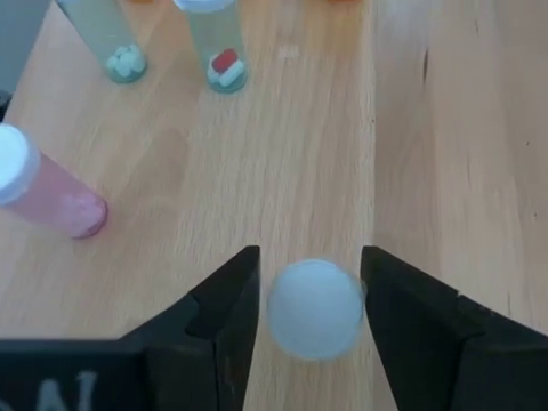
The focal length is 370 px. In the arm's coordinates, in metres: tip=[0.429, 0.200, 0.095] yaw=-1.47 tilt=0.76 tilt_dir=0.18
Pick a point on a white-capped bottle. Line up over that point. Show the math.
White-capped bottle: at (314, 309)
Where the gripper would land: (318, 266)
Error right in the image ≈ -0.001 m
Error up in the image ≈ -0.013 m
Image right, in the arm's axes = (cos(yaw), sin(yaw)) = (cos(-1.47), sin(-1.47)) = (0.101, -0.995)
Image up, in the arm's axes = (-sin(yaw), cos(yaw)) = (0.995, 0.101)
Move = error right × image right + error up × image up = -0.001 × (0.101, -0.995) + (-0.013) × (0.995, 0.101) = (-0.013, 0.000) m
Goal = tip + move = (0.429, 0.200) + (-0.013, 0.000) = (0.416, 0.200) m
Length of the move = √((-0.013)² + 0.000²) = 0.013 m
Already lined up (within 0.02 m)? 0.013 < 0.02, so yes
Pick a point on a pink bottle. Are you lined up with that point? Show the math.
Pink bottle: at (23, 187)
Where the gripper would land: (318, 266)
Error right in the image ≈ -0.097 m
Error up in the image ≈ 0.026 m
Image right, in the arm's axes = (cos(yaw), sin(yaw)) = (cos(-1.47), sin(-1.47)) = (0.101, -0.995)
Image up, in the arm's axes = (-sin(yaw), cos(yaw)) = (0.995, 0.101)
Move = error right × image right + error up × image up = -0.097 × (0.101, -0.995) + 0.026 × (0.995, 0.101) = (0.016, 0.099) m
Goal = tip + move = (0.429, 0.200) + (0.016, 0.099) = (0.445, 0.299) m
Length of the move = √(0.016² + 0.099²) = 0.100 m
Lined up (within 0.02 m)? 0.100 ≥ 0.02, so no
